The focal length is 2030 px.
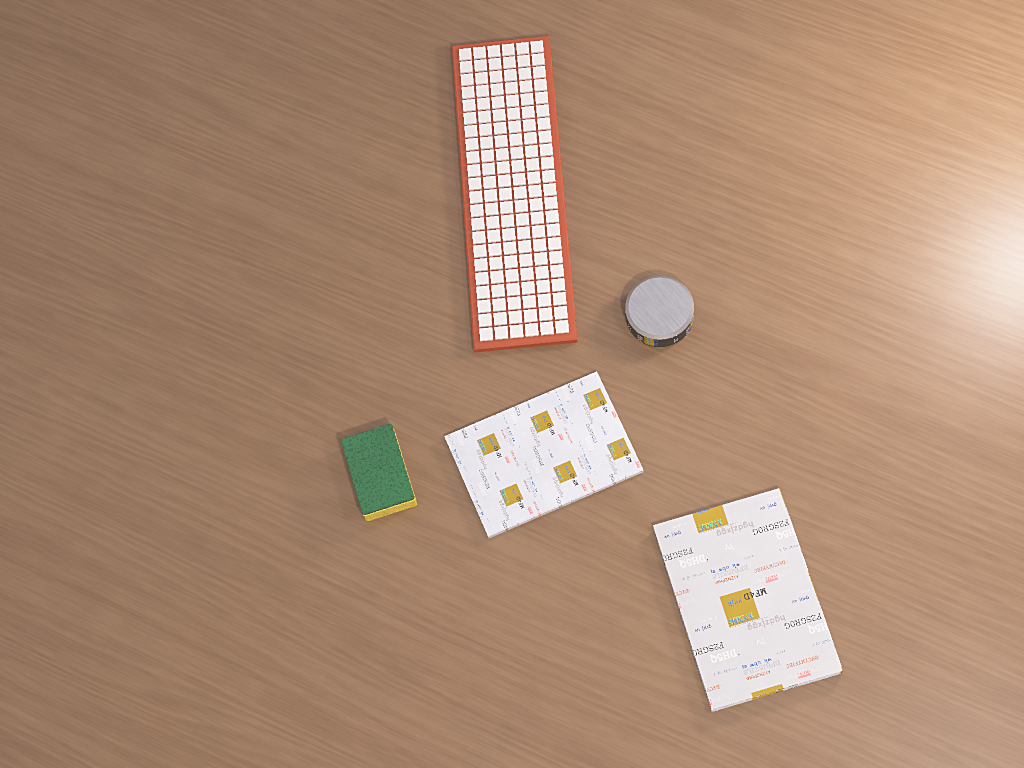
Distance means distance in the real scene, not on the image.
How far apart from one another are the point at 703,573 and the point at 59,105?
1068mm

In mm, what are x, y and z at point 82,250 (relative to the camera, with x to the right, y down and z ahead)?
(-557, -173, 2639)

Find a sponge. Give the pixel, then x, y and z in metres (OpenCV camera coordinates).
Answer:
[378, 472], at (-0.162, 0.107, 2.467)

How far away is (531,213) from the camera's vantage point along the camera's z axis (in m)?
2.589

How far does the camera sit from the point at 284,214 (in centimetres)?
263.5

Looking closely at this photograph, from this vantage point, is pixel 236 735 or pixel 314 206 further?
pixel 314 206

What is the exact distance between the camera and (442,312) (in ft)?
8.429

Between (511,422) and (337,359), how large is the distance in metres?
0.239

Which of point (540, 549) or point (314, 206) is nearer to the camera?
point (540, 549)

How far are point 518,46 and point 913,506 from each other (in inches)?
31.23

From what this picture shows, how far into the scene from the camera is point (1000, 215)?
2556 mm

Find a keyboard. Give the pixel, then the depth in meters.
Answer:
(513, 195), 2.603 meters

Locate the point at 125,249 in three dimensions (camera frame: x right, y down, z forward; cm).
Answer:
(-50.1, -17.4, 263.5)

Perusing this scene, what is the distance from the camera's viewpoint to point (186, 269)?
261.8 cm

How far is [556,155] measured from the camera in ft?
8.590

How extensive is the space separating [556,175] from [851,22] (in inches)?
17.48

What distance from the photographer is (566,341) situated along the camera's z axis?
2.532 meters

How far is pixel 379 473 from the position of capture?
2.466 metres
